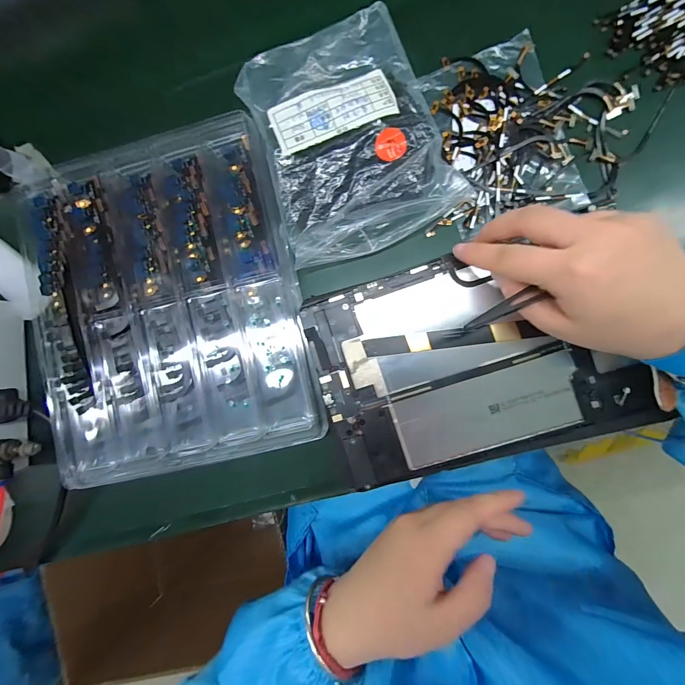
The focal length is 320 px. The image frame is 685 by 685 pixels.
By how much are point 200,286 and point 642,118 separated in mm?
370

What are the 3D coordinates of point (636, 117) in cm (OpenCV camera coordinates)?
(22.5, -17.2, 24.4)

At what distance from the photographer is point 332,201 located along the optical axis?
0.865 ft

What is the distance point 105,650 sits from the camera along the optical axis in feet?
1.88

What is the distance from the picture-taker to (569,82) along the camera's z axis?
0.25 m

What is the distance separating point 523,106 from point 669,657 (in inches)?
14.26

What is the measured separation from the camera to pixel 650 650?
16.9 cm

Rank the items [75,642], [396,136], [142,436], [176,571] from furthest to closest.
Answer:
[176,571] → [75,642] → [142,436] → [396,136]

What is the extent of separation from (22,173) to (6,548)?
1.171 ft

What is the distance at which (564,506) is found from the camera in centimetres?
34.7

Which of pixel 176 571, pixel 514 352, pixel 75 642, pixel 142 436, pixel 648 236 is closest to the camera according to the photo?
pixel 648 236

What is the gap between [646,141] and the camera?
246 mm

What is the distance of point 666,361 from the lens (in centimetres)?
17.7

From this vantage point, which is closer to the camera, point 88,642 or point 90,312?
point 90,312

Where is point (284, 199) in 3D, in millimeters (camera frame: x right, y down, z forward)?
(-47, -116, 259)

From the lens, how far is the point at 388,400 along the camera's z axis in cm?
23.6

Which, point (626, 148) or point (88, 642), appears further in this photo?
point (88, 642)

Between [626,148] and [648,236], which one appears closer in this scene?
[648,236]

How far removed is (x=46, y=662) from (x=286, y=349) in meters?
0.71

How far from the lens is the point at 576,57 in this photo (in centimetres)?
25.1

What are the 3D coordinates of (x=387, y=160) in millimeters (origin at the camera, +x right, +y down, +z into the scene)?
(36, -146, 255)

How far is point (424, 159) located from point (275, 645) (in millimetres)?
371

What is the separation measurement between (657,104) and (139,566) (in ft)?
3.29
